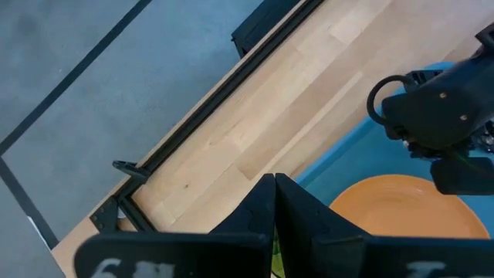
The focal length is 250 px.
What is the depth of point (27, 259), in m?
1.48
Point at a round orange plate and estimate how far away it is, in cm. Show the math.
Pixel: (394, 205)
Edges: (332, 203), (468, 207)
Size in pixels = √((468 - 332)² + (207 - 203)²) = 136 px
Real size ≈ 20.0 cm
Depth = focal length · real size / size in pixels = 250 · 20.0 / 136 = 36.8 cm
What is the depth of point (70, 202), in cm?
150.0
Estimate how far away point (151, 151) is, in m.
0.49
